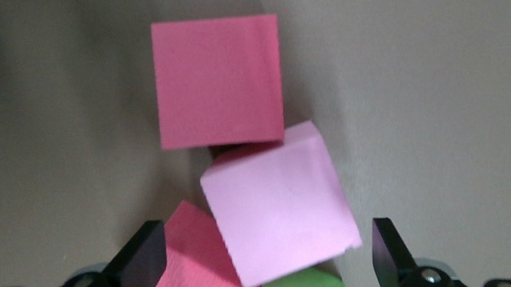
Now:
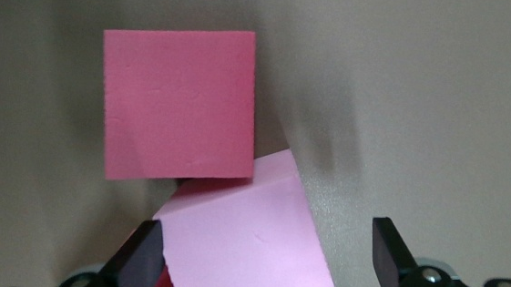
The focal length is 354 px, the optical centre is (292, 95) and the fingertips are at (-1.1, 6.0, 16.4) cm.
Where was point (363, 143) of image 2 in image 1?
[378, 112]
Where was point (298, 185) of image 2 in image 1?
[322, 144]
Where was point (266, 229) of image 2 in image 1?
[297, 183]
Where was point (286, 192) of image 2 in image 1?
[313, 150]
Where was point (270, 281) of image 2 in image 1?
[303, 227]
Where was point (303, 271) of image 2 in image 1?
[331, 218]
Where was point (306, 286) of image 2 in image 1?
[334, 230]
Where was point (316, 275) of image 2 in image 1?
[342, 221]
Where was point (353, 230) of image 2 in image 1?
[375, 189]
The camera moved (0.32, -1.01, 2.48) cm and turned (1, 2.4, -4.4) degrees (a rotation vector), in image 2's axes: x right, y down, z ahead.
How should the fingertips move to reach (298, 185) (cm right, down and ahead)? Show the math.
In image 1: (322, 144)
Lens distortion: small
Corrected for the turn = (322, 144) rotated by (-1, -2.4, 4.4) degrees = (303, 152)
Parallax in y = 152 − 185 = -33 px
Pixels from centre = 152 − 95 = 57 px
Depth = (focal length × move down − pixels from centre × move ahead) / parallax = (354 × (-1.01) − 57 × 2.48) / (-33) = (-357.54 − 141.36) / (-33) = -498.9 / (-33) = 15.1 cm
Right of the camera = (x − centre x) × depth / focal length = (298 − 292) × 15.1 / 354 = 0.3 cm
Down from the camera = (y − centre y) × depth / focal length = (185 − 95) × 15.1 / 354 = 3.8 cm
Offset = (right, down, depth) − fingertips = (0.3, 3.8, 15.1) − (-1.1, 6.0, 16.4) = (1.4, -2.2, -1.3) cm
Between the fingers? no
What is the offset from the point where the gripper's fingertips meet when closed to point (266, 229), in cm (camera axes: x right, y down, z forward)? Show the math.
In image 1: (297, 183)
Lens distortion: small
Corrected for the turn = (297, 183) rotated by (-1, -2.4, 4.4) degrees = (275, 189)
Parallax in y = 189 − 229 = -40 px
Pixels from centre = 189 − 95 = 94 px
Depth = (focal length × move down − pixels from centre × move ahead) / parallax = (354 × (-1.01) − 94 × 2.48) / (-40) = (-357.54 − 233.12) / (-40) = -590.66 / (-40) = 14.8 cm
Right of the camera = (x − centre x) × depth / focal length = (266 − 292) × 14.8 / 354 = -1.1 cm
Down from the camera = (y − centre y) × depth / focal length = (229 − 95) × 14.8 / 354 = 5.6 cm
Offset = (right, down, depth) − fingertips = (-1.1, 5.6, 14.8) − (-1.1, 6.0, 16.4) = (0.0, -0.4, -1.6) cm
Between the fingers? yes
